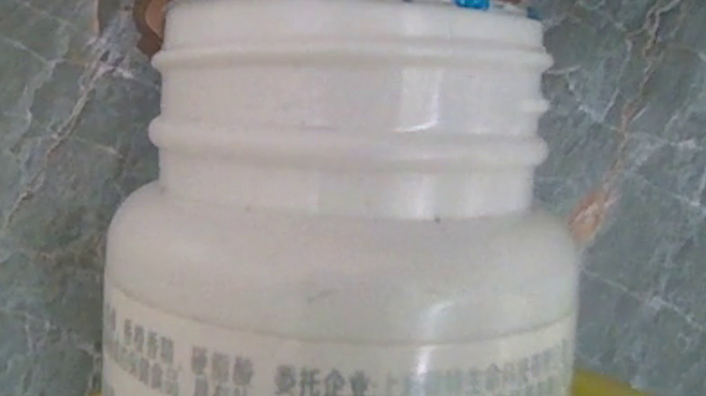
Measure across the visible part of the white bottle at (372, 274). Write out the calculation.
Actual size ~ 4.4 cm
Endpoints: (105, 274), (579, 274)
Apparent size = 579 - 105 = 474 px
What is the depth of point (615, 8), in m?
0.121
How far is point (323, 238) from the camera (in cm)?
5.7
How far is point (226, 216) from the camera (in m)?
0.060
